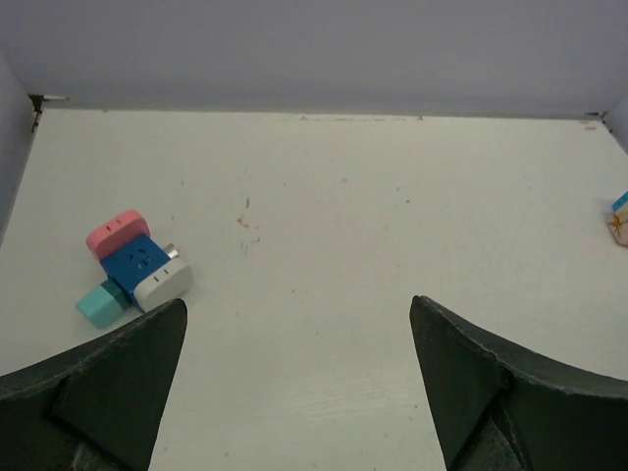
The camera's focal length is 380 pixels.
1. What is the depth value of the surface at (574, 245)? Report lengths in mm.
629 mm.
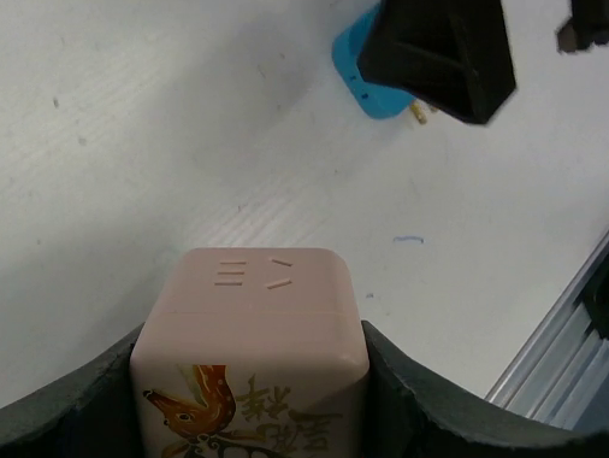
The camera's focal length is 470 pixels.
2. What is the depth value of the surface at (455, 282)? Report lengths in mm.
317 mm.
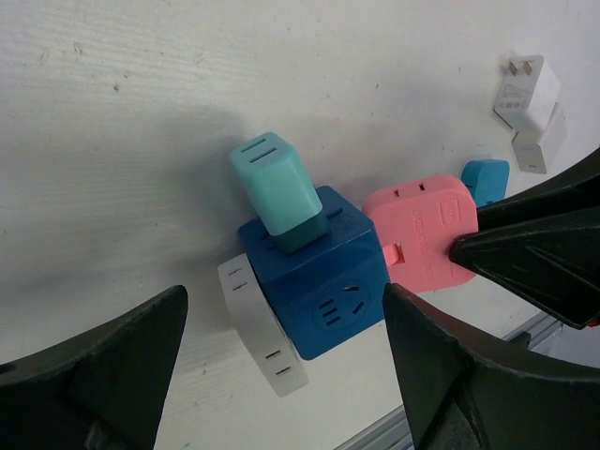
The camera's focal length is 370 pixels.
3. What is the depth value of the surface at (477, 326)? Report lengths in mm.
462 mm.
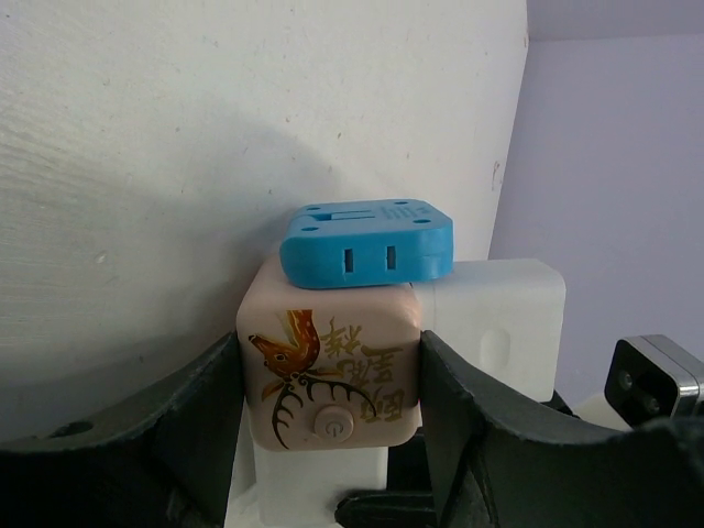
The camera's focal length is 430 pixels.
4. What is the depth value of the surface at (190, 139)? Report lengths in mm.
134 mm.
